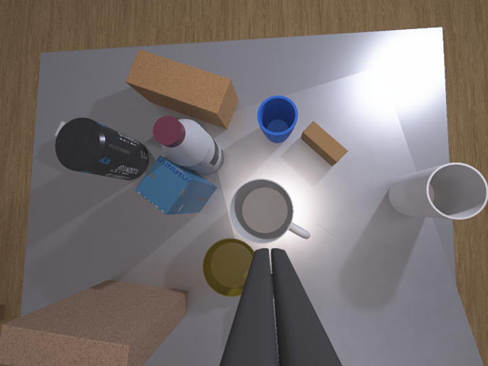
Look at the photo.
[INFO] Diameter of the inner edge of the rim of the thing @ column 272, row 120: 45 mm
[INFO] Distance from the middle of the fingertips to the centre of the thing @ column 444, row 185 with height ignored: 193 mm
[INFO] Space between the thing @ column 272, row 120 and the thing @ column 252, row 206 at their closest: 58 mm
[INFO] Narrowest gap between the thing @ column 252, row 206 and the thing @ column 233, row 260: 17 mm
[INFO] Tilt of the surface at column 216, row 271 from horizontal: 1 degree
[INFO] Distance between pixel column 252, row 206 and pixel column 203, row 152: 131 mm
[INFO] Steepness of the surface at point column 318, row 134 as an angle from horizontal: 0 degrees
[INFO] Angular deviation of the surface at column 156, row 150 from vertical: 90 degrees
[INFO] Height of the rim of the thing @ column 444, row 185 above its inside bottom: 97 mm
